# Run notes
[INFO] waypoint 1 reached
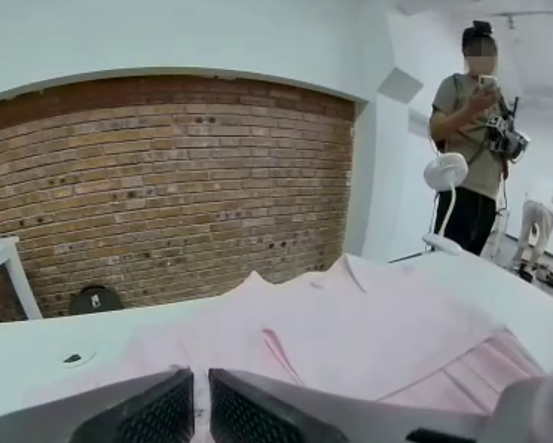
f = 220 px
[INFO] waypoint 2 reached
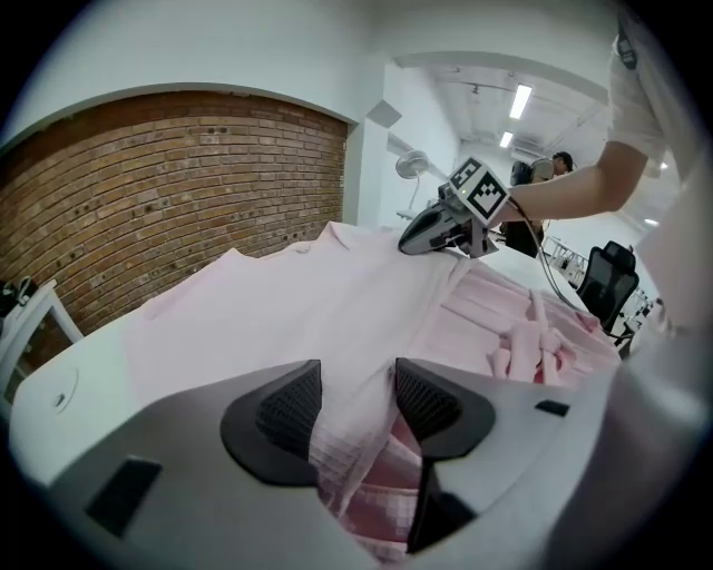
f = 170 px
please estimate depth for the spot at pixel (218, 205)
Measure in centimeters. 76.7
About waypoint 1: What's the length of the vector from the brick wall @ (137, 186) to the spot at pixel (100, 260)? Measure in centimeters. 45.0
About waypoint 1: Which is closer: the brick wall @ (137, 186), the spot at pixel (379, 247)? brick wall @ (137, 186)
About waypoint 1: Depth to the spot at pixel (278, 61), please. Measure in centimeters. 113.3
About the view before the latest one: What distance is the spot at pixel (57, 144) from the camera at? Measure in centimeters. 71.0
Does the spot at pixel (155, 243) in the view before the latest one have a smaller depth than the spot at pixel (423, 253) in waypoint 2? No.
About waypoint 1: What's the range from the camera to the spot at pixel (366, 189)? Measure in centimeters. 166.6
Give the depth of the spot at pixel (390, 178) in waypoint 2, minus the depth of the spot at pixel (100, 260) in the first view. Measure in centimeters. 115.6
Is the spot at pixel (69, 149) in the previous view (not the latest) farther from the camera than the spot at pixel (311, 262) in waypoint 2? Yes.
